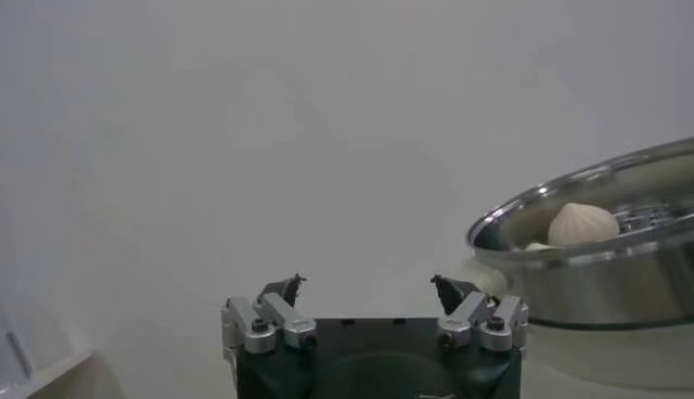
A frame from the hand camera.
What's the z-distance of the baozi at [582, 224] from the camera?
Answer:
about 406 millimetres
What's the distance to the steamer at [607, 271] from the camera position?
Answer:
about 250 millimetres
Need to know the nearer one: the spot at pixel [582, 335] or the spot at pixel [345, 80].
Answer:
the spot at pixel [582, 335]
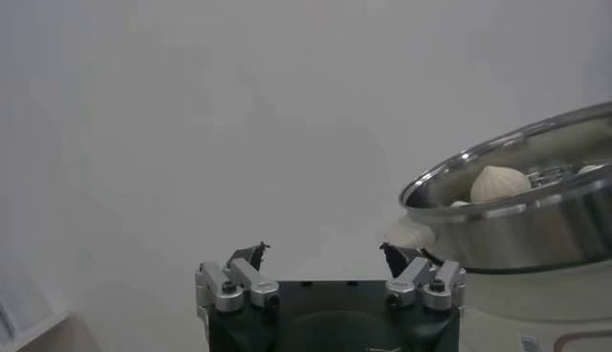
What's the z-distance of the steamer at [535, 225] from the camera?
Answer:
about 247 millimetres
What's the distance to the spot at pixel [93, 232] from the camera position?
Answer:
about 664 millimetres
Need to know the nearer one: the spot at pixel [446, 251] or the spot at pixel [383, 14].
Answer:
the spot at pixel [446, 251]
